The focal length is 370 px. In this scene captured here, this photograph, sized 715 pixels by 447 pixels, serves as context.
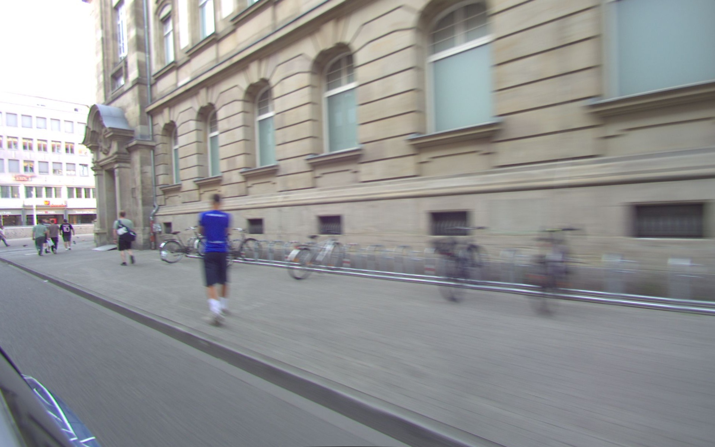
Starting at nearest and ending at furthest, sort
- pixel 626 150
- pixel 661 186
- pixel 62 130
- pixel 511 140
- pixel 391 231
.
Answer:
pixel 661 186 < pixel 626 150 < pixel 511 140 < pixel 391 231 < pixel 62 130

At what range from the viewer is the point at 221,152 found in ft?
44.0

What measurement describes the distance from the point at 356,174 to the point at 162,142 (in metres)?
11.9

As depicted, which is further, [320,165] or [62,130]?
[62,130]

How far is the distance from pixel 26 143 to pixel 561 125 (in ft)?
232

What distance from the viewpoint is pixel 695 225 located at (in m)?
5.11

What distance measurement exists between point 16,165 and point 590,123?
7066cm

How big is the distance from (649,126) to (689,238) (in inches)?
65.8

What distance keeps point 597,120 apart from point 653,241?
78.0 inches

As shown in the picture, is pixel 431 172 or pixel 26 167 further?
pixel 26 167

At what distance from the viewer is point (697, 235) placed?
5141 mm

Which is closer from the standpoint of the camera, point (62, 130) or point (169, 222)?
point (169, 222)

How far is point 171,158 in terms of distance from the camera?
17.2 m

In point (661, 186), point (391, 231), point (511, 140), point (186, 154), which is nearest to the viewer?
point (661, 186)

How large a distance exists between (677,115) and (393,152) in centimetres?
487

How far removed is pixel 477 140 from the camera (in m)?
7.20

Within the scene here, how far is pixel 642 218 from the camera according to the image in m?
5.62

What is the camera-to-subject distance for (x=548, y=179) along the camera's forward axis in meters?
6.18

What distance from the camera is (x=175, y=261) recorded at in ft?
39.4

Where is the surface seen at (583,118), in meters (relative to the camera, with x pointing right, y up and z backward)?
(3.74, 1.63, -6.00)

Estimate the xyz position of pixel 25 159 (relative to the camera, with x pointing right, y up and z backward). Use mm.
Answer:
(-47423, 8813, -53880)

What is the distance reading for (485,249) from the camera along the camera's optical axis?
6669 mm

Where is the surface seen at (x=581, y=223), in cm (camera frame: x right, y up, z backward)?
(363, -2, -587)
